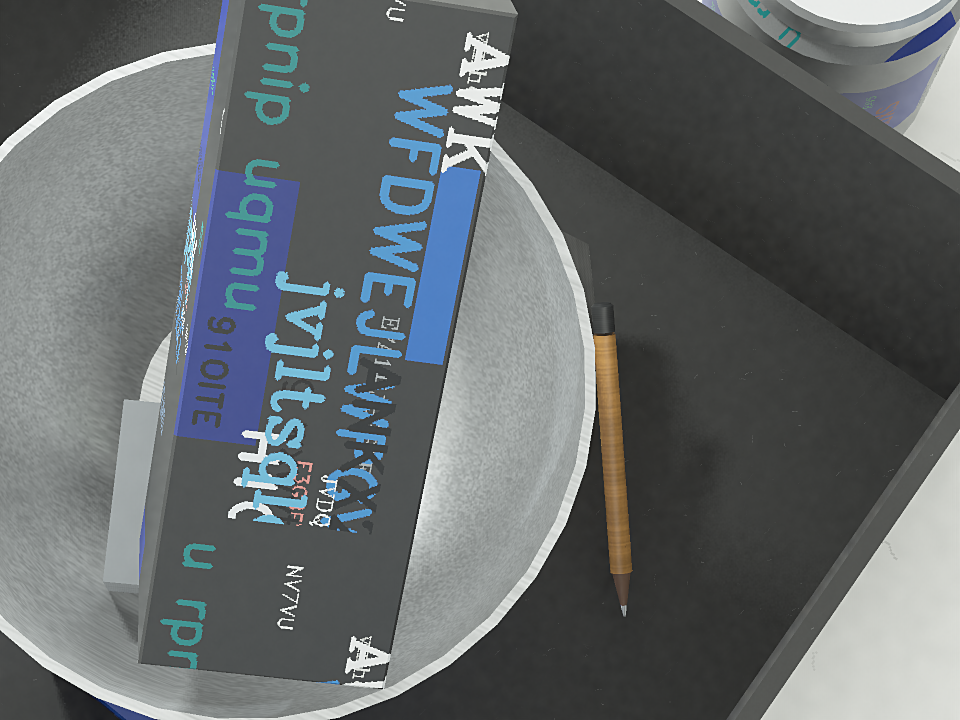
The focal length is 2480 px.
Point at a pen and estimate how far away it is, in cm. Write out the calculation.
Location: (612, 448)
Opposite edges: (602, 302), (624, 615)
Apparent size = √((624 − 602)² + (615 − 302)²) = 314 px
Real size ≈ 10.6 cm
Depth = focal length × real size ÷ apparent size = 2480 × 10.6 ÷ 314 = 83.7 cm
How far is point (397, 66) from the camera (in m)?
0.603
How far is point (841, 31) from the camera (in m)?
0.770
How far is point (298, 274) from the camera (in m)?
0.621
